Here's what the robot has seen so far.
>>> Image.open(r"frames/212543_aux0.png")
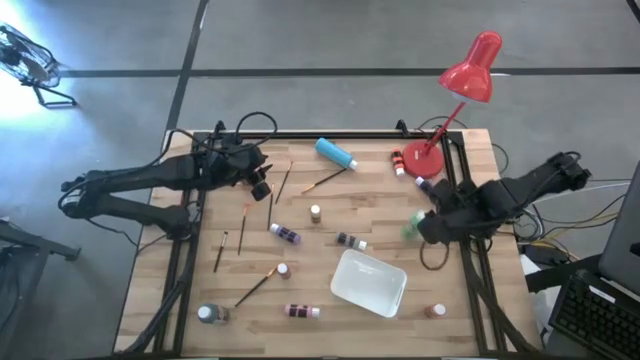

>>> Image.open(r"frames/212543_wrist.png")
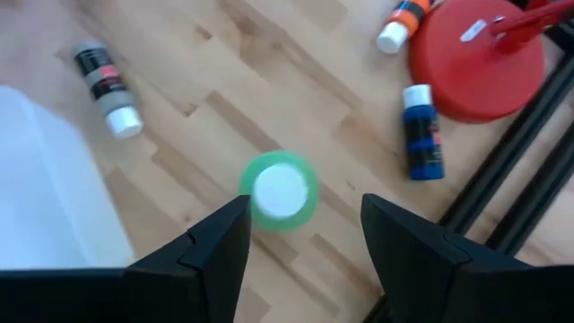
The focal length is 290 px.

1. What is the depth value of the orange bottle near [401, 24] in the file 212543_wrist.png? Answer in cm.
About 30.9 centimetres.
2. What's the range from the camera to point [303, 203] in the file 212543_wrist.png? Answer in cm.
About 15.1 centimetres.
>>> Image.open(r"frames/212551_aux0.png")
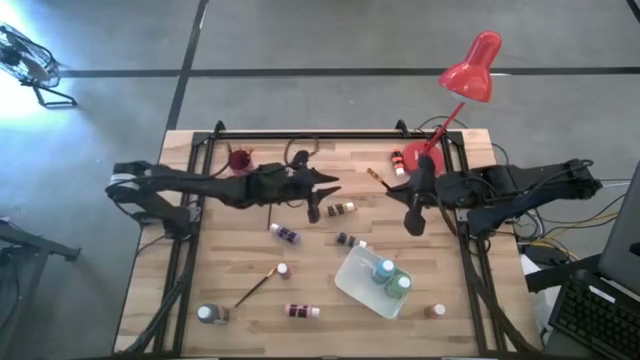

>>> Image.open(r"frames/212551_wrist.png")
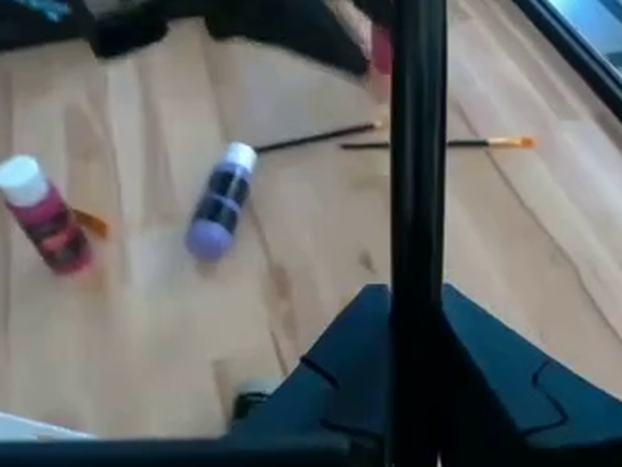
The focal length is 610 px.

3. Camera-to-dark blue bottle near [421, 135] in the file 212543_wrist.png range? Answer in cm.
About 29.5 centimetres.
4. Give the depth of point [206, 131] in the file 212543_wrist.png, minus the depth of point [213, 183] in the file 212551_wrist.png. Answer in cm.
-16.7 centimetres.
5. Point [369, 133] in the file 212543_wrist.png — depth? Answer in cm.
About 32.2 centimetres.
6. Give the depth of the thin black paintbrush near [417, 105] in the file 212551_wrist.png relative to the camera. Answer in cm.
About 8.8 centimetres.
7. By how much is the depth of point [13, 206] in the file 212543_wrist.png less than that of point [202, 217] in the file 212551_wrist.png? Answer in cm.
16.9 centimetres.
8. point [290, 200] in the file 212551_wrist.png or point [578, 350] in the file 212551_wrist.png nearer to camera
Point [578, 350] in the file 212551_wrist.png.
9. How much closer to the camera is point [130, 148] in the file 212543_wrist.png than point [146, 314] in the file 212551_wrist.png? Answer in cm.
14.3 centimetres.
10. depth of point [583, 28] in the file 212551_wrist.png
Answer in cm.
About 199.0 centimetres.
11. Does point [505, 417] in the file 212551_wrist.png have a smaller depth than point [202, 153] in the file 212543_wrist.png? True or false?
True.
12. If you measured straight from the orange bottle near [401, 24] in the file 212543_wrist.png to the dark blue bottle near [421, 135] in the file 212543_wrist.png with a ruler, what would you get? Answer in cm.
About 12.0 centimetres.
